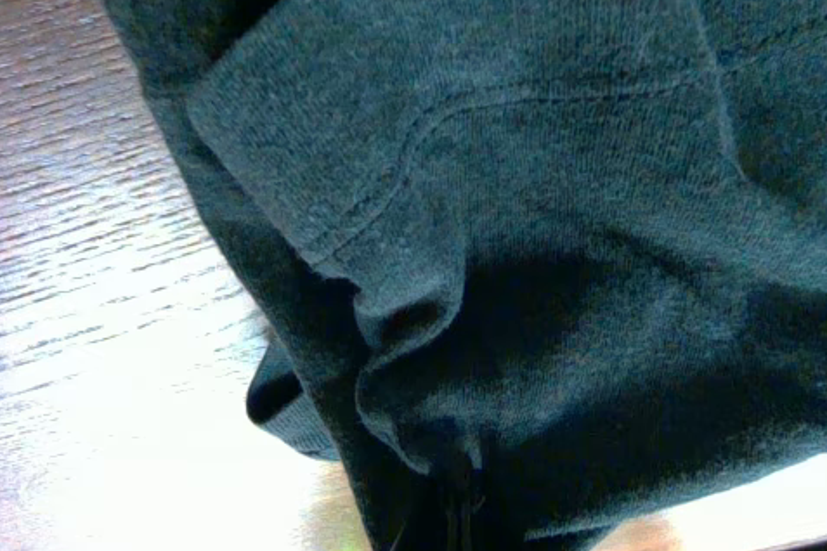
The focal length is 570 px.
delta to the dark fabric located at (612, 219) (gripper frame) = Right by 0.034 m; up by 0.033 m; forward by 0.051 m.
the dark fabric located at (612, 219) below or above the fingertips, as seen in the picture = Above.
